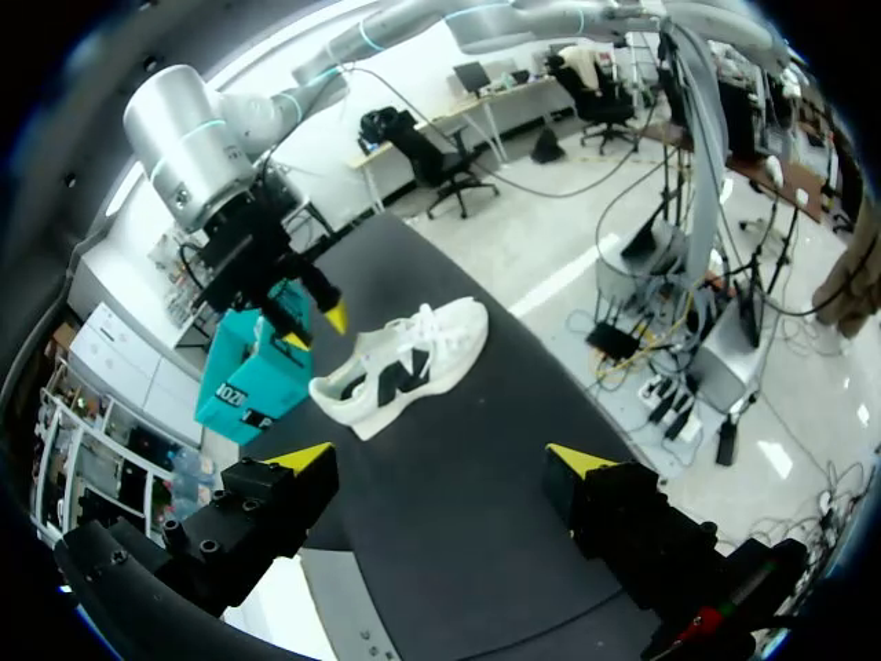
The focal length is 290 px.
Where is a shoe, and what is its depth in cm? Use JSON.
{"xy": [408, 361], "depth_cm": 39.1}
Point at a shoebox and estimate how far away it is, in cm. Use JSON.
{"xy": [258, 375], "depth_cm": 48.2}
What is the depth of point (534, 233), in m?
1.76
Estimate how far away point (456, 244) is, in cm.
206.2
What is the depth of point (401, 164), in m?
2.90
